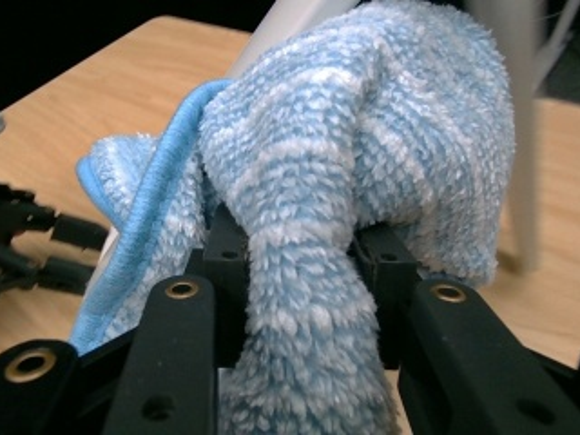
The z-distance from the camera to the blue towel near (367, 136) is 3 inches.
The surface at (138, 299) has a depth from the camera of 4 inches.
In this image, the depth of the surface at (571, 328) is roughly 10 inches.
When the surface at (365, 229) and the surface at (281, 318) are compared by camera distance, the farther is the surface at (365, 229).
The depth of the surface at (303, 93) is 3 inches.
